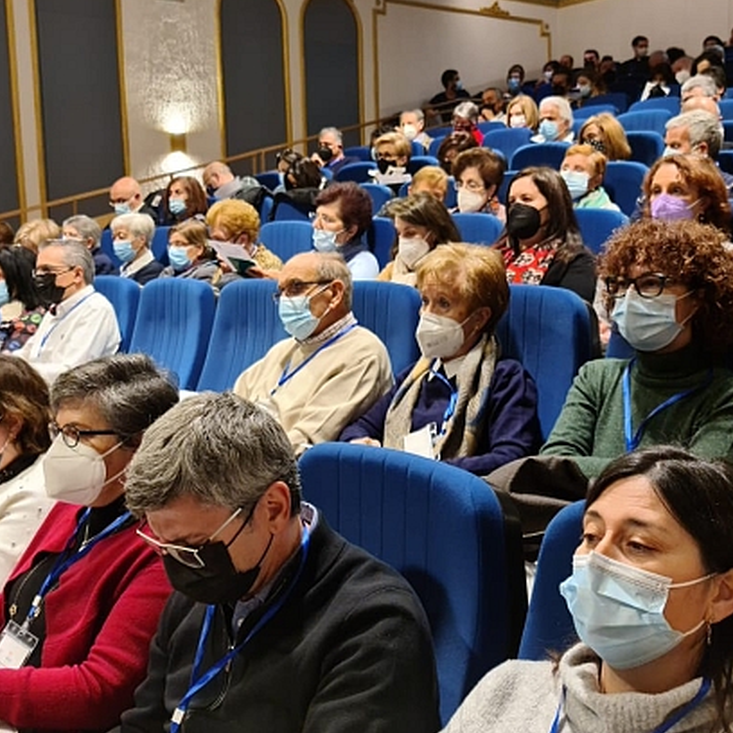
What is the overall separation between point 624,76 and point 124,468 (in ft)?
27.2

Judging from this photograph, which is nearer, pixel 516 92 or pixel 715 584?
pixel 715 584

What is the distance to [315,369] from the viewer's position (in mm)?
2336

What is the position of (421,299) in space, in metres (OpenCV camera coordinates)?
(0.13, -0.17, 2.30)

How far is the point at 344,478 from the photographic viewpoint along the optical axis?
139 centimetres

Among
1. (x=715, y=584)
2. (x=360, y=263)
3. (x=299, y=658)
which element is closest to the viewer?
(x=715, y=584)

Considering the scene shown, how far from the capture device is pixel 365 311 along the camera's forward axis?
2518 mm

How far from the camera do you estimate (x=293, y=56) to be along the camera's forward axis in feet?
31.0

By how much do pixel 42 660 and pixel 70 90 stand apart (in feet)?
24.5

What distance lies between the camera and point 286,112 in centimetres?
949

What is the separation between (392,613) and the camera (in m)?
1.06

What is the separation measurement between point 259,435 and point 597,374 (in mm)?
883

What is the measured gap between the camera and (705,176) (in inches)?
98.6

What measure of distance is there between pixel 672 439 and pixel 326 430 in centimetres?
83

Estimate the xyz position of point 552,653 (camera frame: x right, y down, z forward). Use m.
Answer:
(0.21, 0.32, 1.05)

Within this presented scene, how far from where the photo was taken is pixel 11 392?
5.96 feet

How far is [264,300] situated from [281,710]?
1927mm

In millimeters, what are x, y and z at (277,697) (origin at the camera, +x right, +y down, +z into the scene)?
(-103, 382, 1092)

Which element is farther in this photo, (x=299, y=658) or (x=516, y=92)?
(x=516, y=92)

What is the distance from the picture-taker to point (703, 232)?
169 centimetres

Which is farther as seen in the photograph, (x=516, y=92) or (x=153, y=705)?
(x=516, y=92)

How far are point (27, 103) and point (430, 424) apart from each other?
6853mm

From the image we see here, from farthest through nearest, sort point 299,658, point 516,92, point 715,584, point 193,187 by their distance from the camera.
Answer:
1. point 516,92
2. point 193,187
3. point 299,658
4. point 715,584
